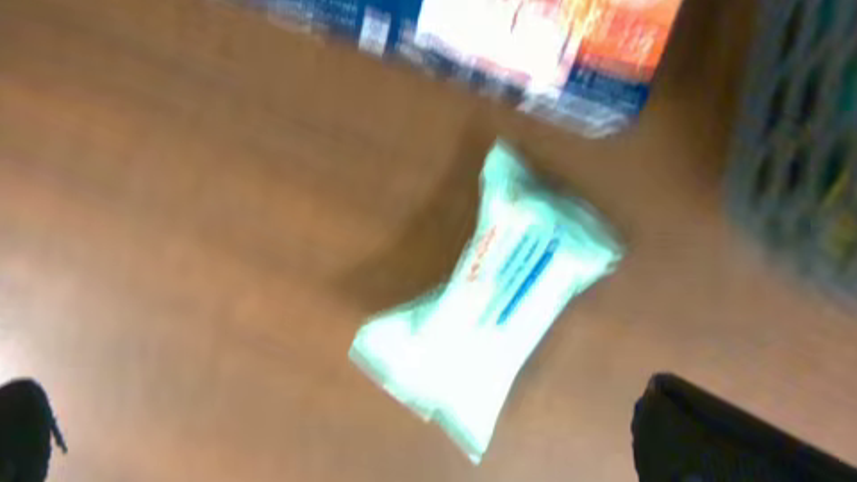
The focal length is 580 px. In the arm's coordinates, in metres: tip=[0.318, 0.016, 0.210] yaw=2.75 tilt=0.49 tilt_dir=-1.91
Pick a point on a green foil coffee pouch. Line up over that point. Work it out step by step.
Green foil coffee pouch: at (443, 349)
Going straight down, the gripper lands at: (362, 282)
Gap right in the picture ≈ 0.040 m
Gap up in the picture ≈ -0.029 m
Picture right, in the arm's axes = (cos(yaw), sin(yaw)) = (cos(2.75), sin(2.75)) = (-0.924, 0.382)
Picture up, in the arm's axes = (-sin(yaw), cos(yaw)) = (-0.382, -0.924)
Move = gap right × picture right + gap up × picture up = 0.040 × (-0.924, 0.382) + (-0.029) × (-0.382, -0.924) = (-0.026, 0.042) m
Goal = tip + move = (0.318, 0.016) + (-0.026, 0.042) = (0.292, 0.058) m
Length of the move = √((-0.026)² + 0.042²) = 0.049 m
Lined up before the move (within 0.02 m)? 0.049 ≥ 0.02, so no
